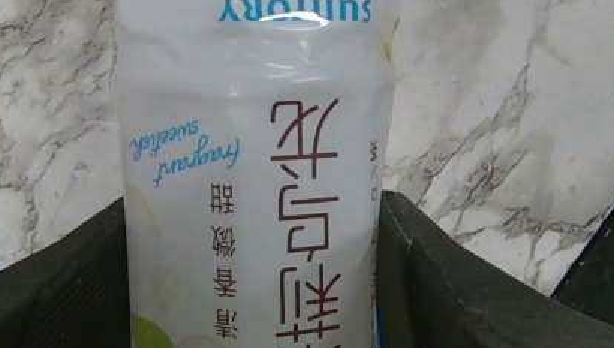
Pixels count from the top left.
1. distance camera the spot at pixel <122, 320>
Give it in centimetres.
12.1 cm.
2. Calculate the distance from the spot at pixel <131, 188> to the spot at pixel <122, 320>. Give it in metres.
0.024 m.
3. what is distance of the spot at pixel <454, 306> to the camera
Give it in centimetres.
8.5 cm.
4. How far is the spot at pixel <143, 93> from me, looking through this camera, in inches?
4.6 in.
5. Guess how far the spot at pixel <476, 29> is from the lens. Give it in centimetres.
30.6 cm.
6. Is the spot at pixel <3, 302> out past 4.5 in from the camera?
No.
